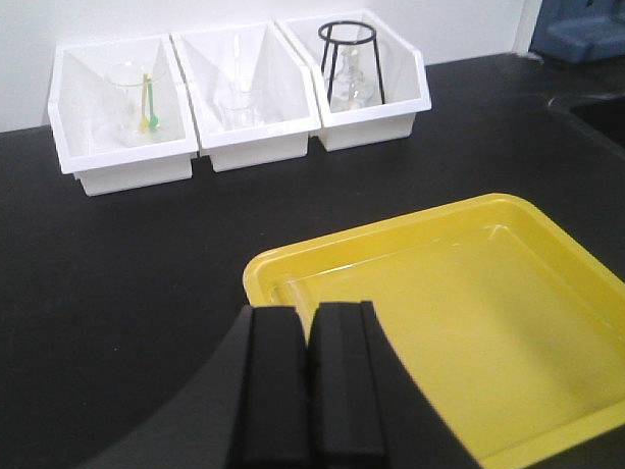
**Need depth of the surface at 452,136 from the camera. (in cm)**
approx. 74.0 centimeters

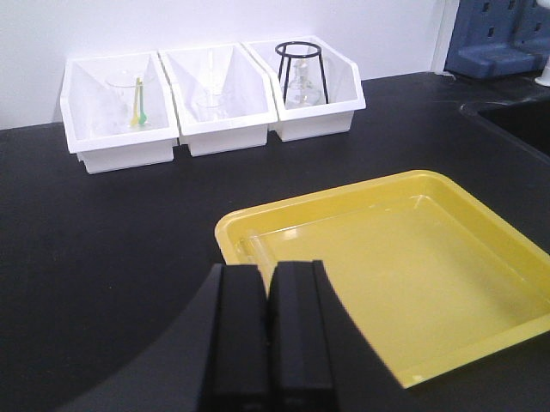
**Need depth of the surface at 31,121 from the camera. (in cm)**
approx. 78.4 centimeters

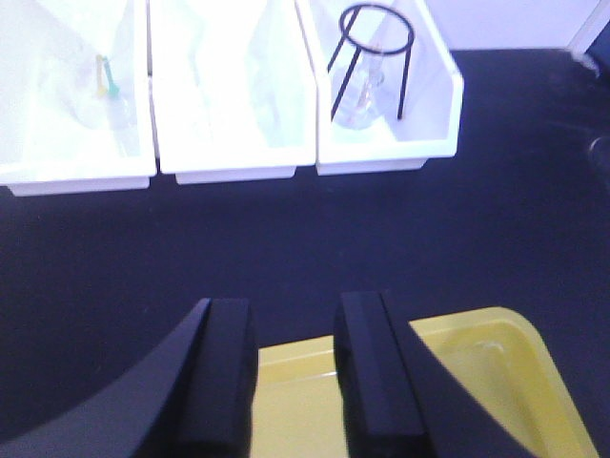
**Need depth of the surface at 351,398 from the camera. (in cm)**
approx. 8.9 centimeters

